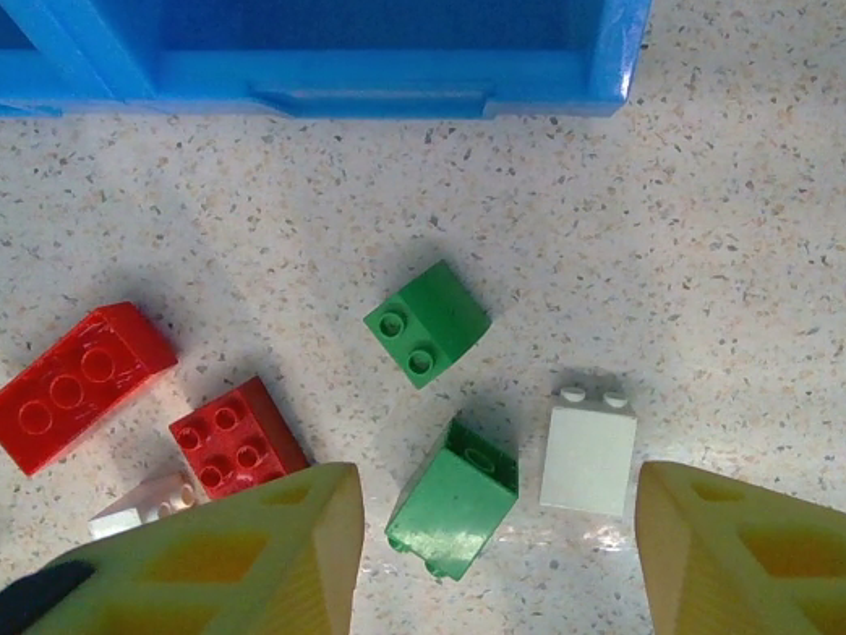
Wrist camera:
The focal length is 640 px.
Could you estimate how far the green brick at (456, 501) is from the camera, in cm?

21.8cm

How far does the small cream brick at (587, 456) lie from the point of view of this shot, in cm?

23.2cm

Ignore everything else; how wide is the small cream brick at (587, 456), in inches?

1.2in

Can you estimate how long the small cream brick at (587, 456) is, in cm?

4.7cm

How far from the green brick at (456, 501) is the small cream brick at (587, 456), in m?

0.050m

